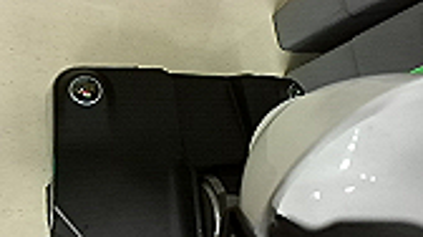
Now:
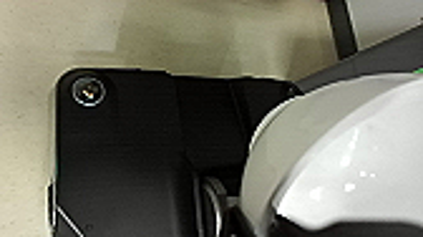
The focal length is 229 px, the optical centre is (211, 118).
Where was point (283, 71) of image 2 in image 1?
[283, 69]
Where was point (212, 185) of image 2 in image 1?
[212, 185]
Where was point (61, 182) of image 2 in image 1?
[59, 183]
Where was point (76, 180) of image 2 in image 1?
[74, 180]
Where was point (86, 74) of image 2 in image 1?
[84, 73]
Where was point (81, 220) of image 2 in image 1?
[79, 220]
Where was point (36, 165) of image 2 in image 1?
[35, 164]
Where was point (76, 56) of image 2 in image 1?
[74, 54]
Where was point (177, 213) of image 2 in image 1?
[176, 213]
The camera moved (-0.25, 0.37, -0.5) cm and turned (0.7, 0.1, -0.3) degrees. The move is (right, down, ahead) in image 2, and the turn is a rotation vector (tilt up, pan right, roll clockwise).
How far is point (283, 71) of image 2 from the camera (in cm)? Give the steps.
Match in image 1: (283, 69)
Lens distortion: small
Corrected for the turn = (283, 69) rotated by (-0.7, -0.1, 0.3) degrees = (283, 72)
Parallax in y = 72 - 71 = 1 px, too small to triangulate
Estimated depth ~ 106.7 cm
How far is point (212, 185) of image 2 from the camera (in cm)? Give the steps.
Match in image 1: (212, 185)
Lens distortion: small
Corrected for the turn = (212, 185) rotated by (-0.7, -0.1, 0.3) degrees = (211, 188)
Parallax in y = 188 - 185 = 3 px, too small to triangulate
Estimated depth ~ 39.7 cm
